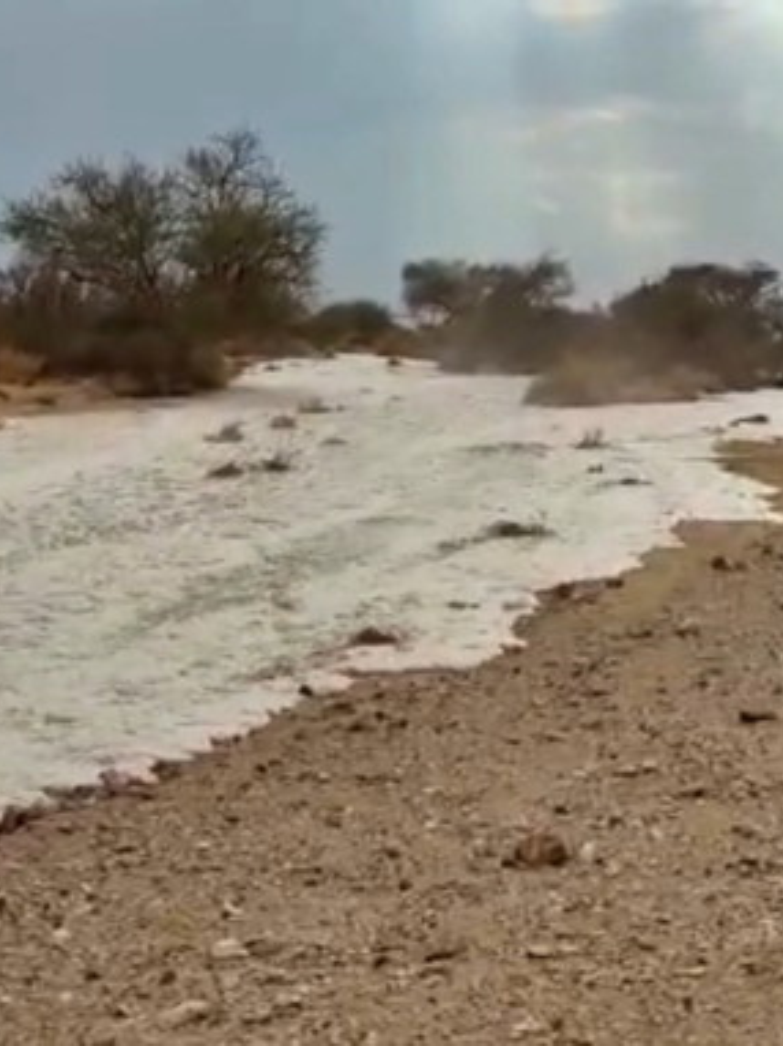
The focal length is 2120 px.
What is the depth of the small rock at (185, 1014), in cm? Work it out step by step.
Edges: (160, 1020), (211, 1005)
Actual size: about 14.4 cm
Size in the image = sqrt((211 - 160)^2 + (1020 - 1005)^2) = 53 px
Distance from the camera = focal length * actual size / size in the image = 2120 * 14.4 / 53 = 576.0 cm
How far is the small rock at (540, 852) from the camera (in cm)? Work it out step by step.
Edges: (501, 860), (571, 856)
Actual size: about 24.3 cm
Size in the image = sqrt((571 - 501)^2 + (860 - 856)^2) = 70 px
Distance from the camera = focal length * actual size / size in the image = 2120 * 24.3 / 70 = 735.9 cm
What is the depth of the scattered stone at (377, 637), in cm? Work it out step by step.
Edges: (350, 636), (400, 636)
Actual size: about 31.4 cm
Size in the image = 400 - 350 = 50 px
Distance from the camera = focal length * actual size / size in the image = 2120 * 31.4 / 50 = 1331.4 cm
